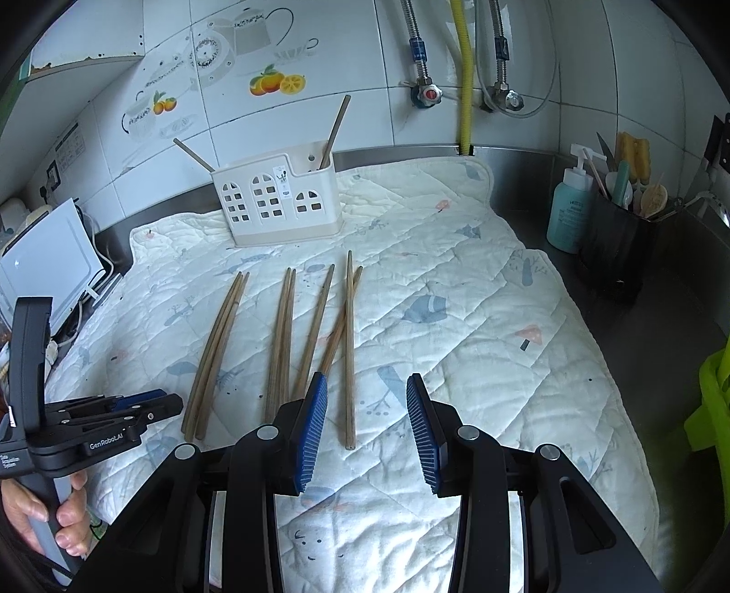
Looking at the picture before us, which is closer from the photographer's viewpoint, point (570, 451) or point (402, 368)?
point (570, 451)

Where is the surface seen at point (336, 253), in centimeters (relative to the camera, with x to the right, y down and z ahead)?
(-3.7, -7.7, 37.2)

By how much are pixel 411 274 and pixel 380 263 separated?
4.6 centimetres

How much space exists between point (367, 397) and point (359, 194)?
354mm

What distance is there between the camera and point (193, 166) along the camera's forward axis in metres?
0.433

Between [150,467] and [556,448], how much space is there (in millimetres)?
275

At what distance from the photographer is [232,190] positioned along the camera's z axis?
14.68 inches

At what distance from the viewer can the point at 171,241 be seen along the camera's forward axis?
49.6cm

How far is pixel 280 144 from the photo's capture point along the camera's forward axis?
0.422 metres

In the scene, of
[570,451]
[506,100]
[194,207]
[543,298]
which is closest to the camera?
[570,451]

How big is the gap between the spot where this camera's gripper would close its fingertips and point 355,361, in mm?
99

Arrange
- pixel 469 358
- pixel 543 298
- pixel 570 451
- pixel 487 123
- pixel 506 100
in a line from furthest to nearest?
pixel 487 123
pixel 506 100
pixel 543 298
pixel 469 358
pixel 570 451

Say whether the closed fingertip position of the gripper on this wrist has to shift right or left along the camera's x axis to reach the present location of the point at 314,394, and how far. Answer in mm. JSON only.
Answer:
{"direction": "left", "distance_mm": 20}

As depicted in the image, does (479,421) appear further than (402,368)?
No

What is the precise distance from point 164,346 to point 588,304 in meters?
0.502

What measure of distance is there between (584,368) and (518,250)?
0.577 ft

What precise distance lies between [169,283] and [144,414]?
12.28 inches

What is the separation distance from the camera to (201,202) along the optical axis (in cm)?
45.8

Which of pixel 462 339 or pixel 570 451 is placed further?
pixel 462 339

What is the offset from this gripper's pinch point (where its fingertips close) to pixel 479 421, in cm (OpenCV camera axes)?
(7.8, 4.0, 4.1)

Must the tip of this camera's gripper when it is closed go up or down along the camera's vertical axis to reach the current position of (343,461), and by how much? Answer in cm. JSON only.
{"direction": "down", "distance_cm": 6.3}

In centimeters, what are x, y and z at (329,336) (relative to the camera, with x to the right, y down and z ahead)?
(-3.2, 2.4, 25.6)

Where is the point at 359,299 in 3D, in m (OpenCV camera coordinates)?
(-0.005, -0.011, 0.291)

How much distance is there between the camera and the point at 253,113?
14.93 inches

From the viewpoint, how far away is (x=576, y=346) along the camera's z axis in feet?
0.665

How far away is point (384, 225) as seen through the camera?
423mm

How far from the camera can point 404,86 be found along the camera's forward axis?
34.9 centimetres
